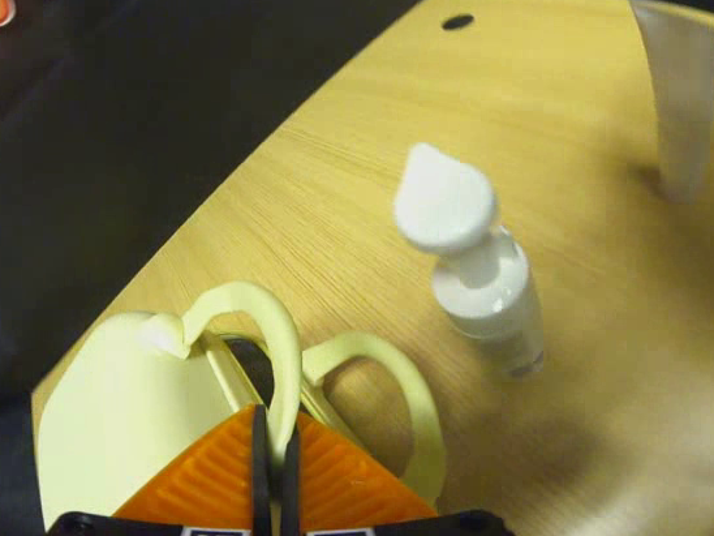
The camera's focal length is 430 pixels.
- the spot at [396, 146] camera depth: 49.1cm
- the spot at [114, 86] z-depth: 40.5cm
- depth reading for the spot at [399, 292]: 38.7cm
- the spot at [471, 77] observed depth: 49.3cm
